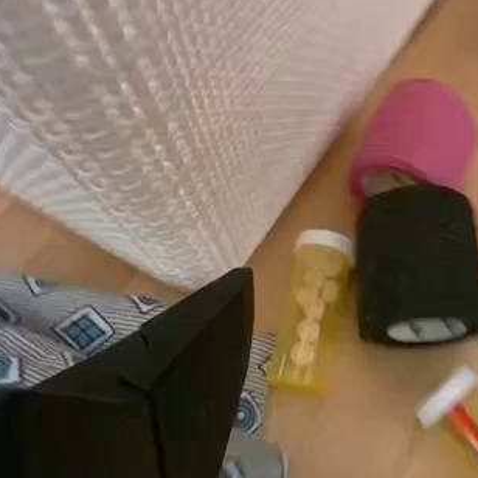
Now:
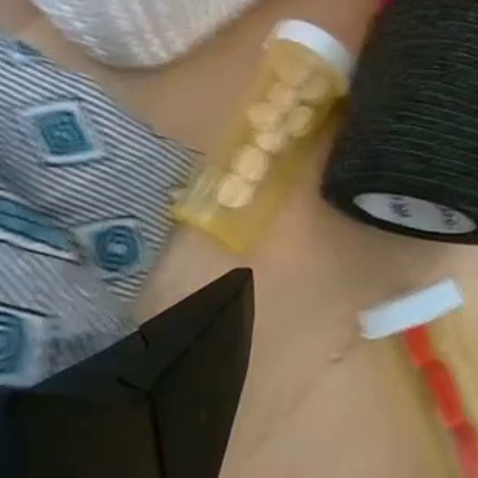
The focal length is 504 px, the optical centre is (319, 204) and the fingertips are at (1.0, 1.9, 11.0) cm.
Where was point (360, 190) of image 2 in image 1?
[386, 324]
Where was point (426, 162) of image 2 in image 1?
[421, 294]
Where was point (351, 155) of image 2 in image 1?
[372, 303]
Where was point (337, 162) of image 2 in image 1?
[365, 310]
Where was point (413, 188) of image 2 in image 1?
[420, 311]
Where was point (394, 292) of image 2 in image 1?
[432, 388]
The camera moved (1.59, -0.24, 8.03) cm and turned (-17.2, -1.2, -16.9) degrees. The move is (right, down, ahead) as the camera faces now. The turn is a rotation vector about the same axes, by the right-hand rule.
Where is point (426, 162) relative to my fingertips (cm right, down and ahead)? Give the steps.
In image 1: (421, 294)
Lens distortion: small
With the camera's turn undone = (421, 294) rotated by (17.2, 1.2, 16.9) degrees = (422, 171)
Shift in y = 171 − 162 = 9 px, too small to triangulate
Depth by eye ≈ 13.4 cm
Right of the camera = (x − centre x) × depth / focal length = (426 − 319) × 13.4 / 504 = 2.8 cm
Down from the camera = (y − centre y) × depth / focal length = (162 − 204) × 13.4 / 504 = -1.1 cm
Offset = (right, down, depth) − fingertips = (2.8, -1.1, 13.4) − (1.0, 1.9, 11.0) = (1.8, -3.0, 2.4) cm
Between the fingers? no
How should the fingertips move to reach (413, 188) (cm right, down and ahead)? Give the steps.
In image 1: (420, 311)
Lens distortion: small
With the camera's turn undone = (420, 311) rotated by (17.2, 1.2, 16.9) degrees = (415, 186)
Shift in x = 415 − 413 = 2 px, too small to triangulate
Depth by eye ≈ 13.2 cm
Right of the camera = (x − centre x) × depth / focal length = (413 − 319) × 13.2 / 504 = 2.5 cm
Down from the camera = (y − centre y) × depth / focal length = (188 − 204) × 13.2 / 504 = -0.4 cm
Offset = (right, down, depth) − fingertips = (2.5, -0.4, 13.2) − (1.0, 1.9, 11.0) = (1.5, -2.3, 2.2) cm
Between the fingers? no
